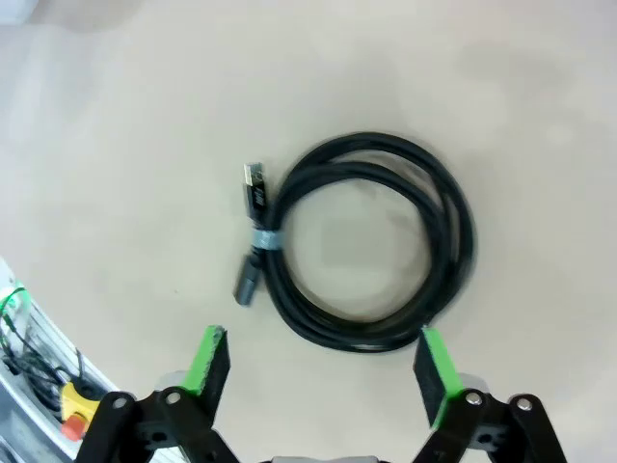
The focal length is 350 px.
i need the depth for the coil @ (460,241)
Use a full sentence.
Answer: Relative to the camera, the coil @ (460,241) sits at a depth of 200 millimetres.
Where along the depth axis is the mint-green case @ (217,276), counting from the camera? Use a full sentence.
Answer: I can't answer that: there isn't a mint-green case in the photo.
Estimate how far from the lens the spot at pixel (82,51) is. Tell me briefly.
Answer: The depth at the spot at pixel (82,51) is 218 millimetres.
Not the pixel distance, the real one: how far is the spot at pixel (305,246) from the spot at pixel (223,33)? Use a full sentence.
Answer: From the spot at pixel (305,246) to the spot at pixel (223,33) it is 155 millimetres.
